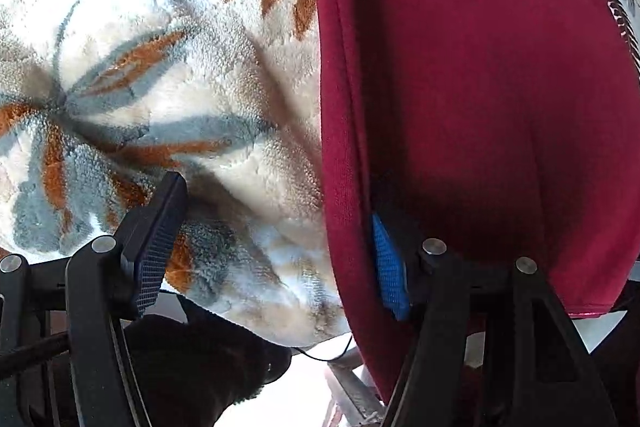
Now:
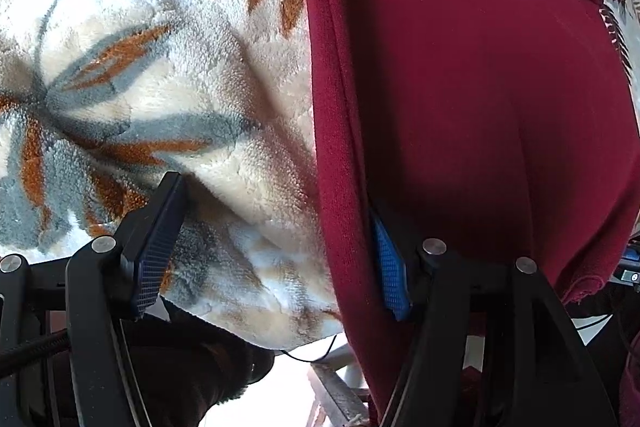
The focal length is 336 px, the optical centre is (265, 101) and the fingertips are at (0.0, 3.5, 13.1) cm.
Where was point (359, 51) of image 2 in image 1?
[371, 51]
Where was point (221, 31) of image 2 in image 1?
[236, 35]
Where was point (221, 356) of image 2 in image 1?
[237, 355]
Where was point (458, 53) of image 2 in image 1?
[468, 50]
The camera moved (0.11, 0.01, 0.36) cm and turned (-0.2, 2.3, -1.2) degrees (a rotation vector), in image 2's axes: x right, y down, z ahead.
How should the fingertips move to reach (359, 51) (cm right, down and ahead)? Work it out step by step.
Same point in image 1: (371, 51)
Lens distortion: small
Without the rotation = (371, 51) rotated by (0.2, -2.3, 1.2) degrees = (357, 52)
Parallax in x = 357 - 359 = -2 px, too small to triangulate
Depth ≈ 13.7 cm
Right of the camera ≈ 4.0 cm
Down from the camera ≈ -2.1 cm
From the fingertips = (right, down, depth) - fingertips = (4.0, -2.1, 13.7) - (0.0, 3.5, 13.1) = (4.0, -5.6, 0.6) cm
Between the fingers? no
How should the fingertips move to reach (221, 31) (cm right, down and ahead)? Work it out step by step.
Same point in image 1: (236, 35)
Lens distortion: small
Without the rotation = (236, 35) rotated by (0.2, -2.3, 1.2) degrees = (224, 33)
Parallax in x = 224 - 221 = 3 px, too small to triangulate
Depth ≈ 13.7 cm
Right of the camera = (x - centre x) · depth / focal length = (221 - 265) · 13.7 / 336 = -1.8 cm
Down from the camera = (y - centre y) · depth / focal length = (31 - 101) · 13.7 / 336 = -2.9 cm
From the fingertips = (right, down, depth) - fingertips = (-1.8, -2.9, 13.7) - (0.0, 3.5, 13.1) = (-1.8, -6.4, 0.6) cm
Between the fingers? no
